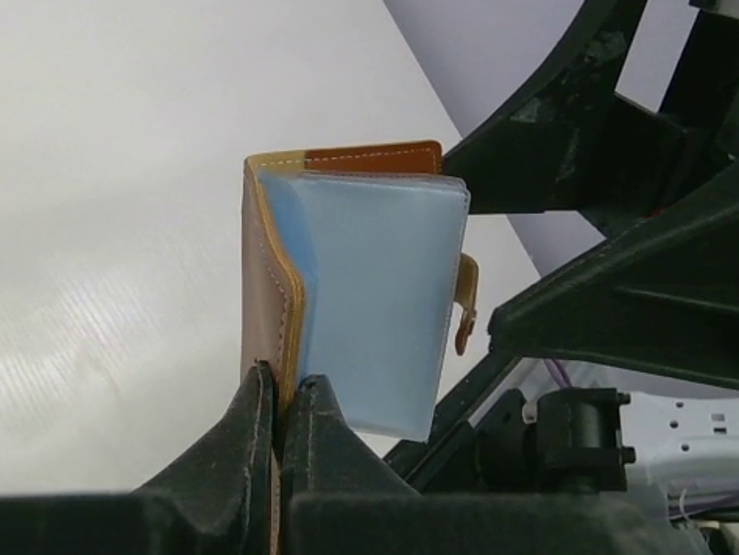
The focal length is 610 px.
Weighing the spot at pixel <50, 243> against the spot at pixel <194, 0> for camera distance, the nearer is the spot at pixel <50, 243>.
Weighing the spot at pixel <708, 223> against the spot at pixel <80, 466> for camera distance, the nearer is the spot at pixel <708, 223>.
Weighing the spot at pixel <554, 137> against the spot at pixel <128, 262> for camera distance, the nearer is the spot at pixel <554, 137>.
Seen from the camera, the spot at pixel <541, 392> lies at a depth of 27.3 in.
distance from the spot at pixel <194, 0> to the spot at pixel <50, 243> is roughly 11.4 in
